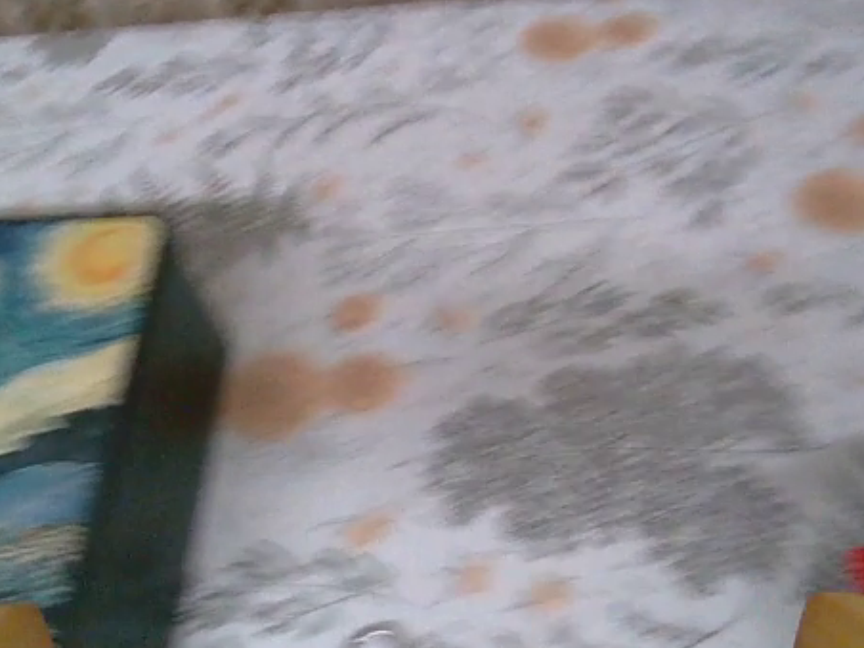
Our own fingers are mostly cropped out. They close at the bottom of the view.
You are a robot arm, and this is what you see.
Q1. How far forward along the gripper's pointing direction does the Starry Night tin box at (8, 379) sit relative to the gripper's fingertips?
A1. about 158 millimeters

Q2. If I wanted my jaws lined up with the Starry Night tin box, how far would I slide sideways?
A2. 139 millimeters to the left

